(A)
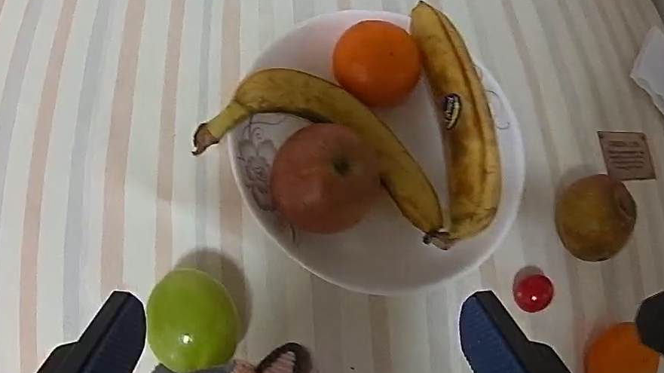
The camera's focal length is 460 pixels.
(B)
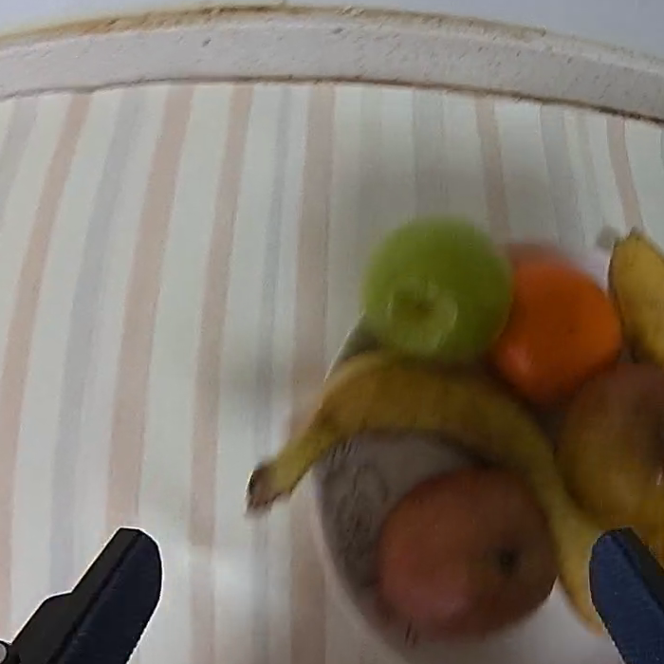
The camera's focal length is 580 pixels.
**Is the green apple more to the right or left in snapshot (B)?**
Right

